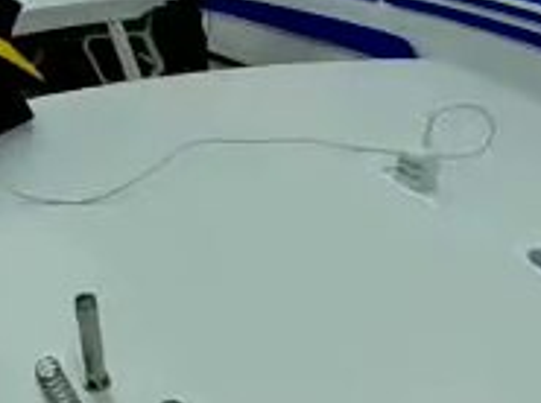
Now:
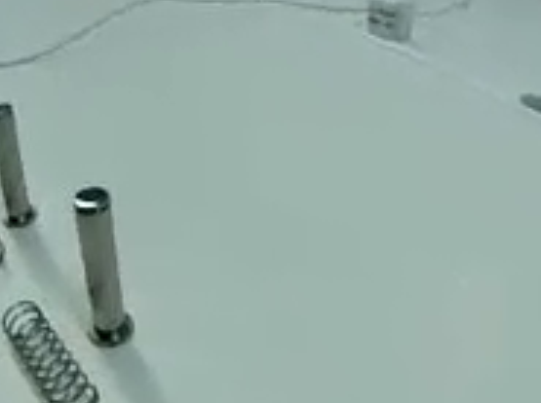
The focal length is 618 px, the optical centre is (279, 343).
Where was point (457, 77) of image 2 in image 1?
[475, 232]
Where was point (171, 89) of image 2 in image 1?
[220, 248]
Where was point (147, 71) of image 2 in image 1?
[199, 225]
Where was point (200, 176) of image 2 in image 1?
[247, 350]
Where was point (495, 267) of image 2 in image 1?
out of view
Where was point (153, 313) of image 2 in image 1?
out of view
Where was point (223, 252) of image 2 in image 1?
out of view
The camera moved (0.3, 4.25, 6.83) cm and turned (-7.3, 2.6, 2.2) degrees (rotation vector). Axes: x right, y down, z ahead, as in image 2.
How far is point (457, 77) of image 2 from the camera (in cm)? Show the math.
Same point in image 1: (475, 232)
Lens distortion: too large to triangulate
Depth ~ 45.5 cm
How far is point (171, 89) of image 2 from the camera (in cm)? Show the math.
Same point in image 1: (220, 248)
Lens distortion: too large to triangulate
Depth ~ 39.2 cm
